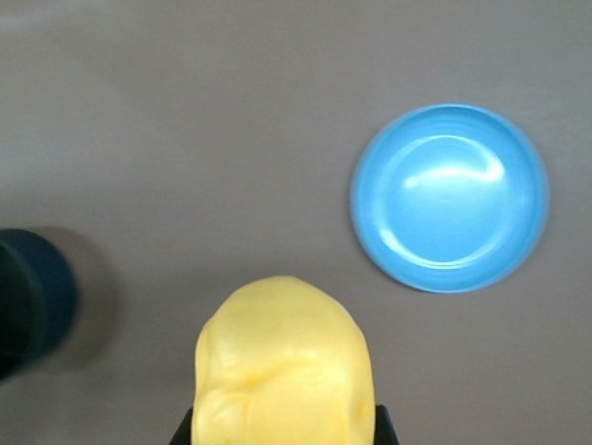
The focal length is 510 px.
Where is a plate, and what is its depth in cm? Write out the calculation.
Pixel: (450, 191)
Endpoints: (351, 198), (548, 198)
Span in the image = 548 - 351 = 197 px
True span ~ 20.7 cm
Depth = focal length * true span / span in the image = 510 * 20.7 / 197 = 53.6 cm
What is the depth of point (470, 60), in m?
0.541
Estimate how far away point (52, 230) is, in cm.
58.7
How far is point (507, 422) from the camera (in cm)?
56.7
